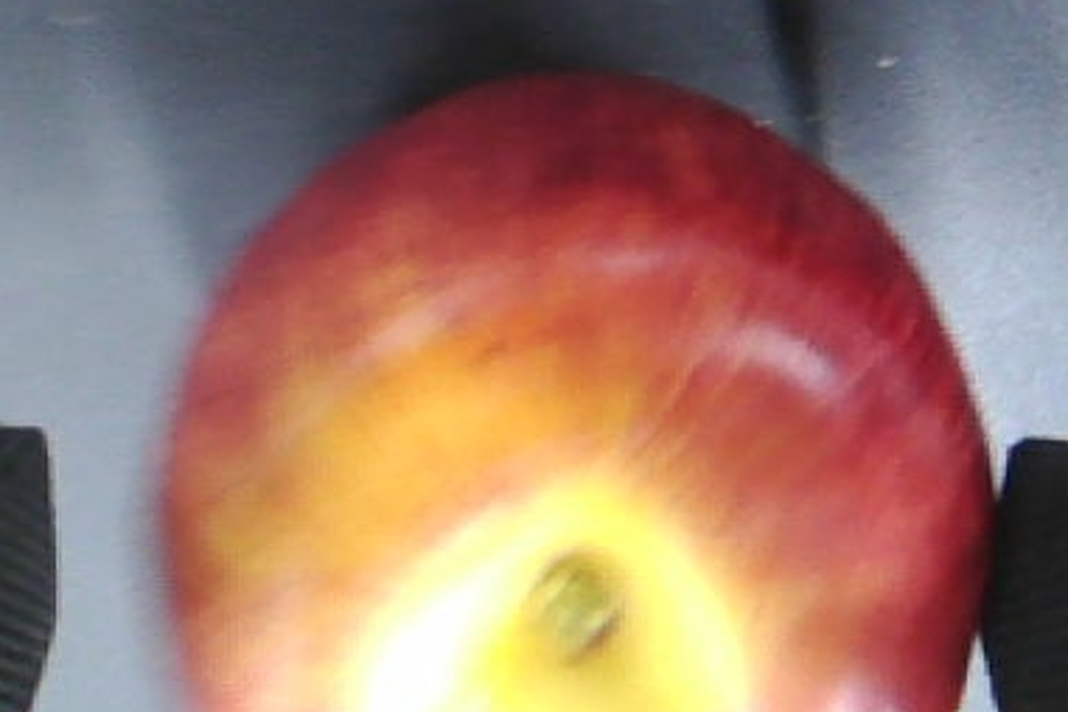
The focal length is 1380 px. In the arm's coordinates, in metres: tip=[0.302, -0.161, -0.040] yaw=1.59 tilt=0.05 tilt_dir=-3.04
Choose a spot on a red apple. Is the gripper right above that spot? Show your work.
Red apple: at (592, 405)
Going straight down, the gripper lands at: (548, 537)
Error right in the image ≈ 0.003 m
Error up in the image ≈ 0.016 m
Image right, in the arm's axes = (cos(yaw), sin(yaw)) = (cos(1.59), sin(1.59)) = (-0.019, 1.000)
Image up, in the arm's axes = (-sin(yaw), cos(yaw)) = (-1.000, -0.019)
Move = error right × image right + error up × image up = 0.003 × (-0.019, 1.000) + 0.016 × (-1.000, -0.019) = (-0.016, 0.003) m
Target = tip + move = (0.302, -0.161) + (-0.016, 0.003) = (0.286, -0.158) m
Length of the move = √((-0.016)² + 0.003²) = 0.016 m
Lined up (within 0.02 m)? 0.016 < 0.02, so yes
